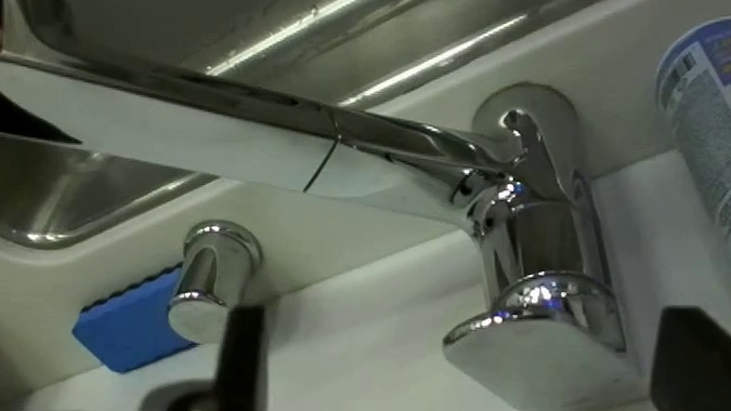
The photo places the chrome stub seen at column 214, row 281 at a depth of forty-seven centimetres.
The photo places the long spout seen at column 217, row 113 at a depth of twenty-nine centimetres.
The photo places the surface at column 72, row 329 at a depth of fifty-seven centimetres.
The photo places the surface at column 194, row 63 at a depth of fifty-eight centimetres.
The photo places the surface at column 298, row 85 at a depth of fifty-three centimetres.
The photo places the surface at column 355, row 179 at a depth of thirty-four centimetres.
